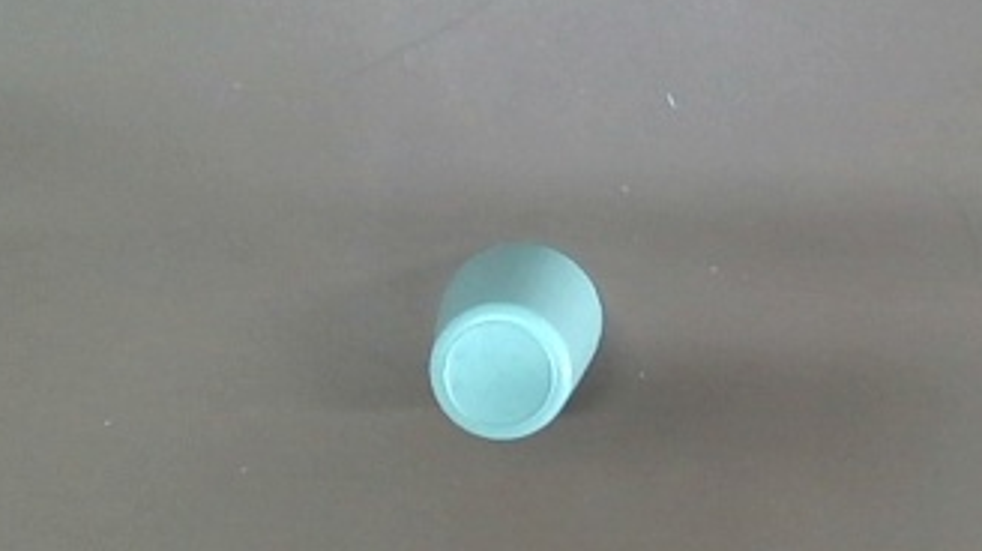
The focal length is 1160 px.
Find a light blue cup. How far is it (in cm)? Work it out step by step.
Pixel: (519, 330)
Endpoints: (442, 305), (581, 375)
Size in pixels = √((581 − 442)² + (375 − 305)²) = 156 px
True size ≈ 6.3 cm
Distance from the camera = focal length × true size / size in pixels = 1160 × 6.3 / 156 = 46.8 cm
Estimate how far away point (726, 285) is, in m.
0.538
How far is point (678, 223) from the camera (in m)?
0.535
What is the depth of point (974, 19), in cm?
52.0
